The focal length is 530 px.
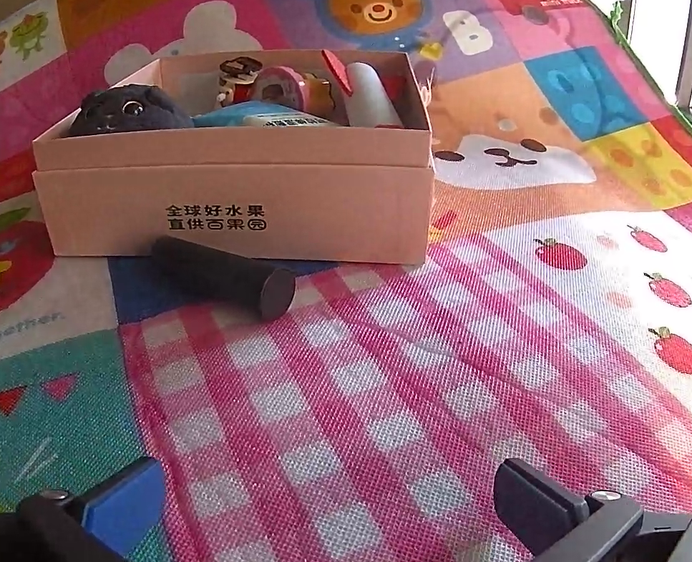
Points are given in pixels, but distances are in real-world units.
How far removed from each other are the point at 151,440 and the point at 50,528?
101mm

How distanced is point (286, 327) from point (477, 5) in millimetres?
407

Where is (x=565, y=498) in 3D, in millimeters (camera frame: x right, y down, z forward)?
(46, 44, 97)

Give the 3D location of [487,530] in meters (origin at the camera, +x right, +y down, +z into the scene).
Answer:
(0.043, 0.072, 0.141)

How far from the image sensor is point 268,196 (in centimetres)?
24.0

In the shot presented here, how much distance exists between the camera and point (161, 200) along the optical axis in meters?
0.24

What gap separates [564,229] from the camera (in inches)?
11.84

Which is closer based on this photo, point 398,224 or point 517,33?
point 398,224

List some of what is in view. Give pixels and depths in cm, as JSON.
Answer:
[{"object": "pink cardboard box", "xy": [234, 212], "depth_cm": 24.5}, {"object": "dark plush toy", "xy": [130, 111], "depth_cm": 23.7}, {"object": "black cylinder", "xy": [223, 276], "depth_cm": 22.1}]

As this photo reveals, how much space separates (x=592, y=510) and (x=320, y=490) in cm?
8.7

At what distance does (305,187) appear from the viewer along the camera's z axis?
0.24 metres

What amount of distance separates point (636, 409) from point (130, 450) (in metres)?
0.19

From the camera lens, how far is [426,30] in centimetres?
45.0

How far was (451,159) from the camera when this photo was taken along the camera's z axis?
0.38 metres

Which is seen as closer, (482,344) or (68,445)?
(68,445)

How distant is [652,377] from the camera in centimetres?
19.4

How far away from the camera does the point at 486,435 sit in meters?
0.17
